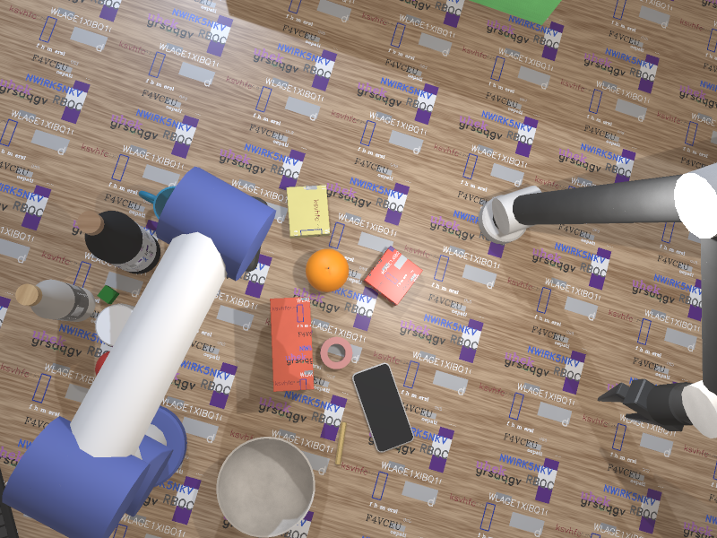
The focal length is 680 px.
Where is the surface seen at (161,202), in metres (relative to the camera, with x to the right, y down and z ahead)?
(-0.337, -0.114, 1.168)

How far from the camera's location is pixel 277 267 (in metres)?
1.216

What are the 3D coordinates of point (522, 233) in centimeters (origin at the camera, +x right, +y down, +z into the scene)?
(29.6, -6.4, 123.5)

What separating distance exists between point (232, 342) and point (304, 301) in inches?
6.69

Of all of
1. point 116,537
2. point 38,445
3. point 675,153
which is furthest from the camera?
point 675,153

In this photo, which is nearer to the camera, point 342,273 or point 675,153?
point 342,273

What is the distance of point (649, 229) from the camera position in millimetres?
1297

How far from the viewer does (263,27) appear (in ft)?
4.142

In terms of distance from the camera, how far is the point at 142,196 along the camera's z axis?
1.145 metres

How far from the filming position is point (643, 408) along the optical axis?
0.928 m

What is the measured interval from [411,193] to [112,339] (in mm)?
576

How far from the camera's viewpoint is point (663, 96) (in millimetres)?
1330

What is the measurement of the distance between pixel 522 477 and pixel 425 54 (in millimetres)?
798

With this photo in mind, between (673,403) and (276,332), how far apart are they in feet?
1.932

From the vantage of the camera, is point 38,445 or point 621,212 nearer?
point 38,445

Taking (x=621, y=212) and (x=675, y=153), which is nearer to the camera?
(x=621, y=212)

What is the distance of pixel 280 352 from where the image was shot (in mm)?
1104

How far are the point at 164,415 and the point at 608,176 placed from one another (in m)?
0.917

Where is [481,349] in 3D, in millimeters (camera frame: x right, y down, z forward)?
(223, 145, 1238)

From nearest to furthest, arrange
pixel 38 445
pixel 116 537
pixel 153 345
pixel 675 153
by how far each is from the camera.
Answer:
pixel 38 445 → pixel 153 345 → pixel 116 537 → pixel 675 153

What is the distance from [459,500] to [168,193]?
736mm

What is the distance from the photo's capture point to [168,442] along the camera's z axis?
3.712 ft

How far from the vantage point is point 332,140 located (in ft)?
4.108
